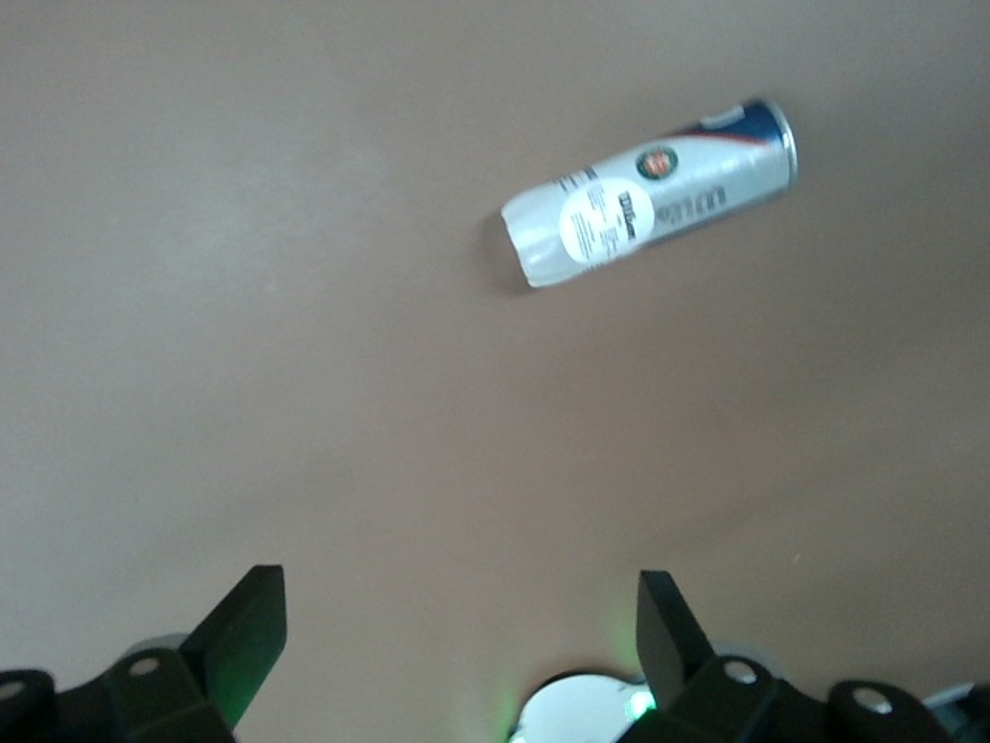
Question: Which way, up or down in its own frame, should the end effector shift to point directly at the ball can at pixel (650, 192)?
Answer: Up

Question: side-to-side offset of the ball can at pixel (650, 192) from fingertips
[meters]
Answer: 0.118 m right

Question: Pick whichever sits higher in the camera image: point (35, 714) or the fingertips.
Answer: The fingertips

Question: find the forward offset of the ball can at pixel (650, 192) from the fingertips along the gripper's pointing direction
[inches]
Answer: Approx. 11.1 in

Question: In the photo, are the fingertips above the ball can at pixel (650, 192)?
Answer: No

